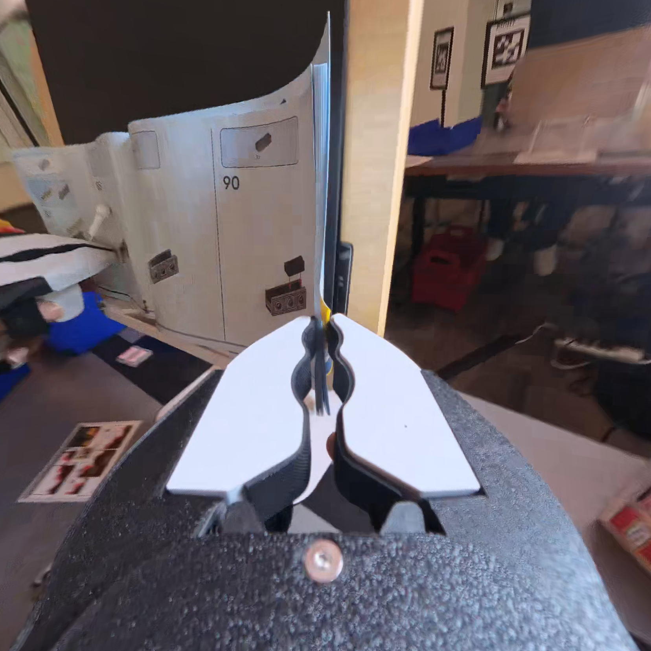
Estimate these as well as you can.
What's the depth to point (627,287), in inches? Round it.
It's about 62 in away.

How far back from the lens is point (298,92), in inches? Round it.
It's roughly 5 in from the lens.

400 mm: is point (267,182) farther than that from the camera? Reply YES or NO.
NO

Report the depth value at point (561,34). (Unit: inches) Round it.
Depth: 37 in.

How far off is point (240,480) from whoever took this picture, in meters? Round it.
Maybe 0.06 m.

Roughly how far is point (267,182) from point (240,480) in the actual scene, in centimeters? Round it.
Roughly 14 cm in a straight line.

